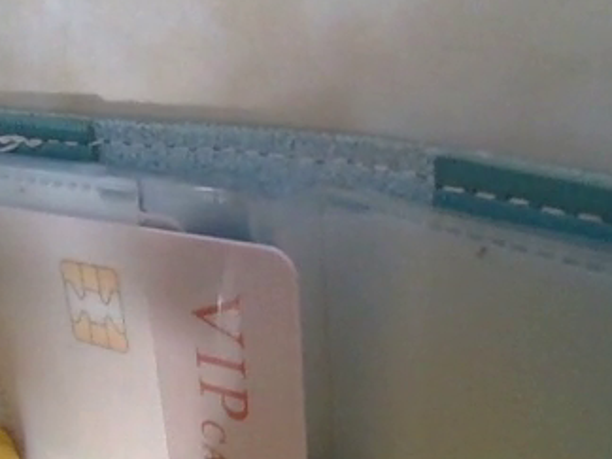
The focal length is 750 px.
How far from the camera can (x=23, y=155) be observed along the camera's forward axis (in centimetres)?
9.1

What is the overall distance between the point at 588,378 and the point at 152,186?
0.160 feet

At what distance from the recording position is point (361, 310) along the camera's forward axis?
3.11 inches

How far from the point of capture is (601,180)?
0.221ft

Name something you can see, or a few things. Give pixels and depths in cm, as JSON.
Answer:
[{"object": "card", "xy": [146, 357], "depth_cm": 8.8}, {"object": "holder", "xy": [597, 193], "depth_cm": 6.7}]

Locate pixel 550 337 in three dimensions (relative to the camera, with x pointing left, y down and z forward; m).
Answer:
(-0.023, 0.010, 0.072)

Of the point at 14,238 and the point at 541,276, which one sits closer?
the point at 541,276

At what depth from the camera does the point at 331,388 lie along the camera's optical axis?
0.274 ft

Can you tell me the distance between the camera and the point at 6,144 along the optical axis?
0.093 metres

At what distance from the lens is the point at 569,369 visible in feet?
0.236

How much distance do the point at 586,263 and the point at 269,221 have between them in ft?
0.102

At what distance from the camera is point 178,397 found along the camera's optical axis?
88mm

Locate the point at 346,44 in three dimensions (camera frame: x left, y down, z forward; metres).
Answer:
(-0.004, -0.018, 0.073)

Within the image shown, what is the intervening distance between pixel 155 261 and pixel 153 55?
0.076ft

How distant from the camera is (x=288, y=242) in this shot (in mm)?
78

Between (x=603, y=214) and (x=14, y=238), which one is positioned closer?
(x=603, y=214)

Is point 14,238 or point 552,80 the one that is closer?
point 552,80
